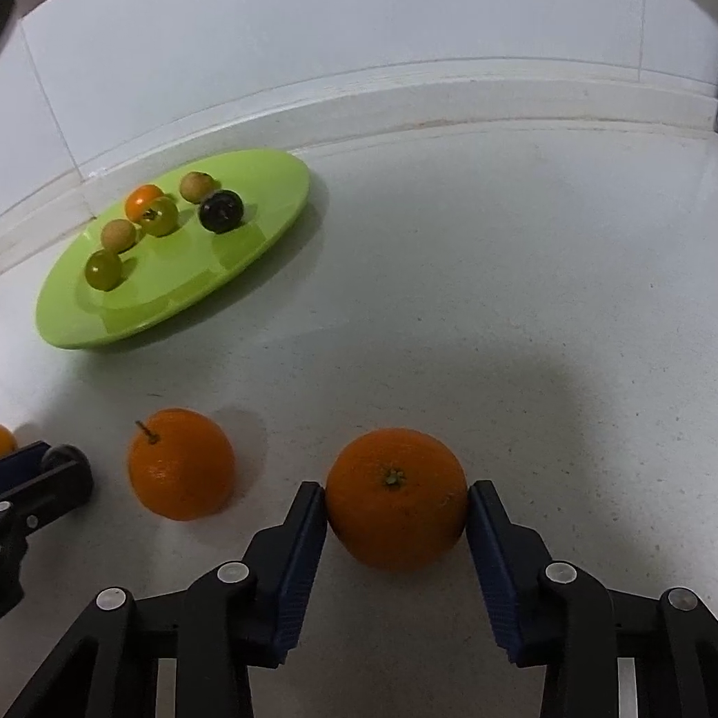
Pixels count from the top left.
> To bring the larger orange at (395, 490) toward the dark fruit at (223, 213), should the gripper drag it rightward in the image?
No.
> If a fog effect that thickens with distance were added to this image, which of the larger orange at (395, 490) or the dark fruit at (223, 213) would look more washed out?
The dark fruit.
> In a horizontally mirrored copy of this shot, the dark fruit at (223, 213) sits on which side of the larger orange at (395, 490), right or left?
Right.
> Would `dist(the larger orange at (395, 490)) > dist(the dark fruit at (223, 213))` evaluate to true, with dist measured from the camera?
No.
